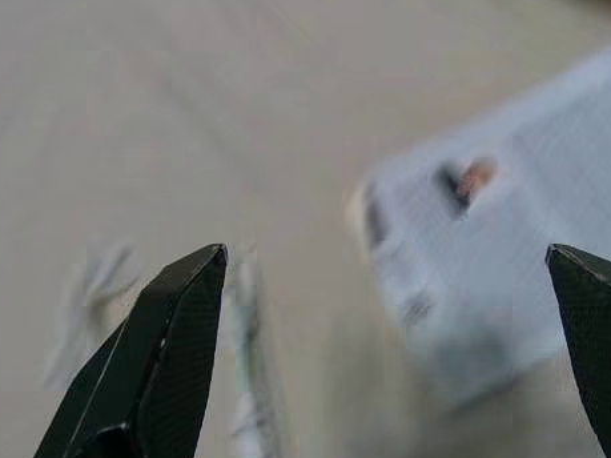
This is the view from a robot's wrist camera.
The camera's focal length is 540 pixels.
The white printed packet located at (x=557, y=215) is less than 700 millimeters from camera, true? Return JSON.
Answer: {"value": true}
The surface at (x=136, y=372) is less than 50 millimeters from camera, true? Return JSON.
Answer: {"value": false}
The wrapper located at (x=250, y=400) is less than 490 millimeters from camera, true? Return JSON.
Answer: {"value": true}
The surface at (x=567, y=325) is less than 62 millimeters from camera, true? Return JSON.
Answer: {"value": false}
